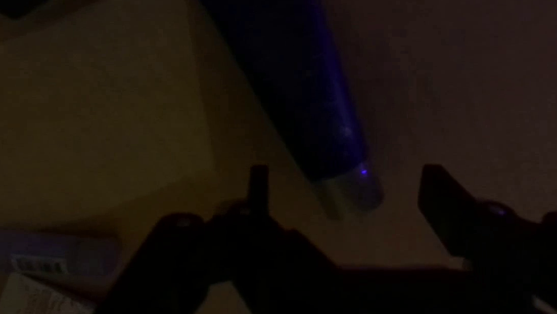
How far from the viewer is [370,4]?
163 mm

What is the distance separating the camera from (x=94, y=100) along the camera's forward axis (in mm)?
174

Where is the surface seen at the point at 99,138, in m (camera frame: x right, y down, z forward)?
(-0.086, -0.009, 0.181)

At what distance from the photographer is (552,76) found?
178mm

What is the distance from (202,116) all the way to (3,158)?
0.099m

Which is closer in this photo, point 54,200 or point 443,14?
point 443,14

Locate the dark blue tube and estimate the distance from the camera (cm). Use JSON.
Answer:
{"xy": [292, 71], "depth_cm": 14.9}

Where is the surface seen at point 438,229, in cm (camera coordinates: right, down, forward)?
(6.4, 2.9, 15.0)

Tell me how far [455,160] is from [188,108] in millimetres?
137

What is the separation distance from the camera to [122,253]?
203 millimetres

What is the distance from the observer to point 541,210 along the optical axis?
8.13 inches

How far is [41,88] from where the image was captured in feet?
0.561

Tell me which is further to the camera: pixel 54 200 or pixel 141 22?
pixel 54 200

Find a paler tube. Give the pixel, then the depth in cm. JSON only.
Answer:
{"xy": [68, 250], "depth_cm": 18.2}

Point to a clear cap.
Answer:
[351, 191]

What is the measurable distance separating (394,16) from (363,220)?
0.104m

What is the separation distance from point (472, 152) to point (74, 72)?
19.6 centimetres

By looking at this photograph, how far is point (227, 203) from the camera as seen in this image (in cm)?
19.6

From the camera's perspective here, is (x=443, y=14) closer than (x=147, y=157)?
Yes

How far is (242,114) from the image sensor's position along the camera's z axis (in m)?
0.178
